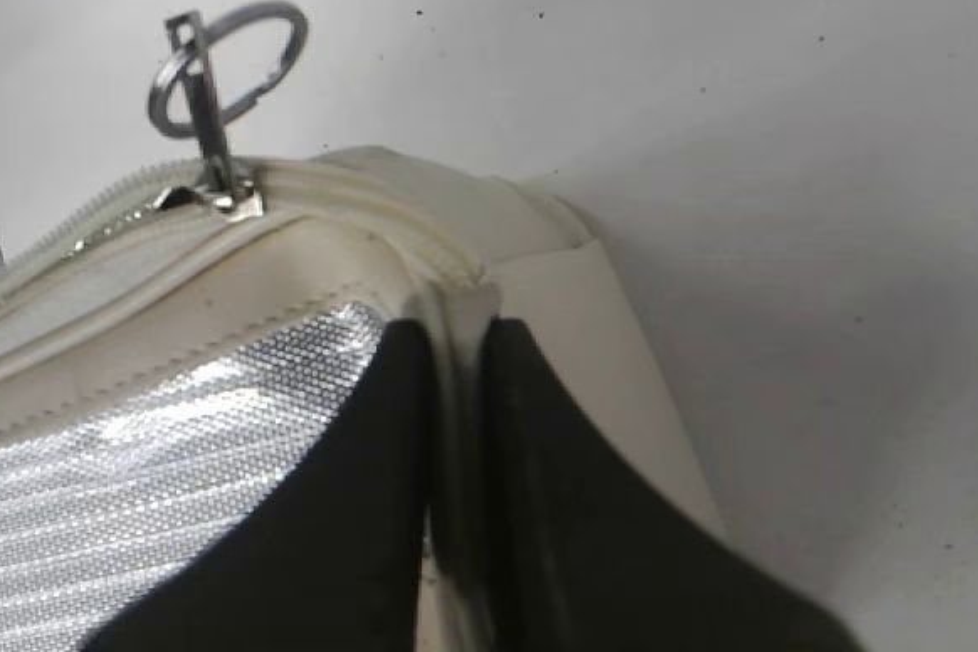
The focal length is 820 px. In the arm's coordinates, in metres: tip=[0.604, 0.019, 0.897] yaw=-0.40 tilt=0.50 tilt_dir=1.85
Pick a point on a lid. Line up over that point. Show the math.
Lid: pixel (461, 352)
Spot straight below the gripper: (585, 289)
Error right in the image ≈ 0.003 m
Error up in the image ≈ 0.008 m (measured parallel to the ground, though from here the point appears below the landing spot)
Image right, in the arm's axes = (cos(yaw), sin(yaw)) = (cos(-0.40), sin(-0.40)) = (0.921, -0.389)
Image up, in the arm's axes = (-sin(yaw), cos(yaw)) = (0.389, 0.921)
Move = error right · image right + error up · image up = 0.003 · (0.921, -0.389) + 0.008 · (0.389, 0.921) = (0.006, 0.006) m
Target = tip + move = (0.604, 0.019) + (0.006, 0.006) = (0.610, 0.025) m
Distance to move = √(0.006² + 0.006²) = 0.008 m
Lined up before the move (within 0.02 m)? 0.008 < 0.02, so yes
